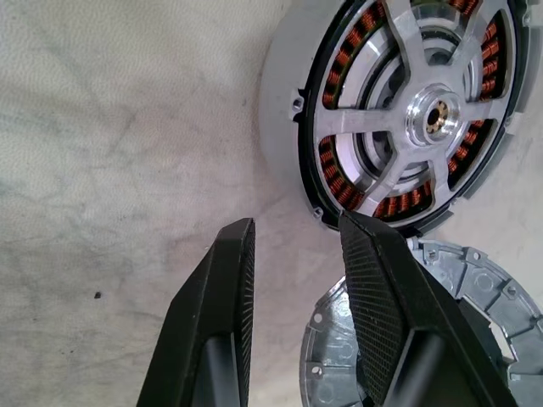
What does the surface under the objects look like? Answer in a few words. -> Pale, scuffed and slightly textured
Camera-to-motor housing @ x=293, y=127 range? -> 10.6 centimeters
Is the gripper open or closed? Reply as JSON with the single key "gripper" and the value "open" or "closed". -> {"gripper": "open"}
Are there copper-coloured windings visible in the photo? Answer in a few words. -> Yes, there are.
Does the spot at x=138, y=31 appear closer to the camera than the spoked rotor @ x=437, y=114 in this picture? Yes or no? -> Yes
